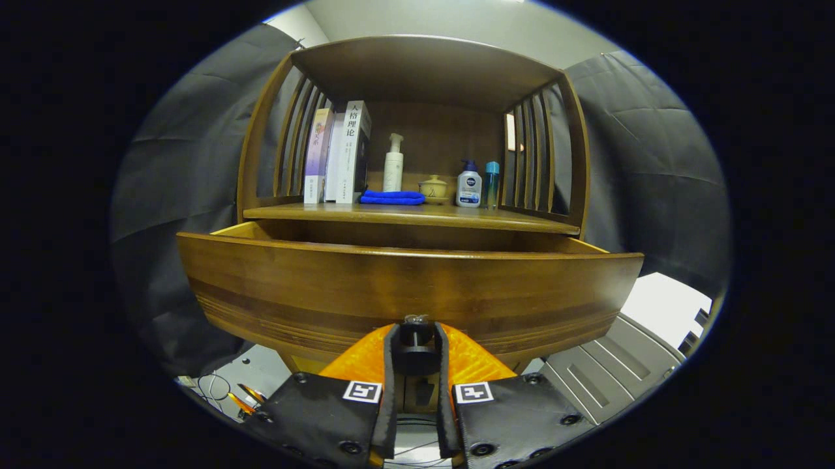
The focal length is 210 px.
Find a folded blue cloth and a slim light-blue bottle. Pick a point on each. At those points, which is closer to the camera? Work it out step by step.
Folded blue cloth: at (392, 198), depth ≈ 43.2 cm
Slim light-blue bottle: at (491, 184), depth ≈ 50.9 cm
Depths: 43.2 < 50.9
Closer to the camera: folded blue cloth
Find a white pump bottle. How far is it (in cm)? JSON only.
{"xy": [393, 163], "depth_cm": 46.3}
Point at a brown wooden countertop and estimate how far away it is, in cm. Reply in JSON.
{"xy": [417, 216], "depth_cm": 26.6}
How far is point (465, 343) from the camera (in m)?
0.11
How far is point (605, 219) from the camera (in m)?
0.71
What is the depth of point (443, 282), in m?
0.15
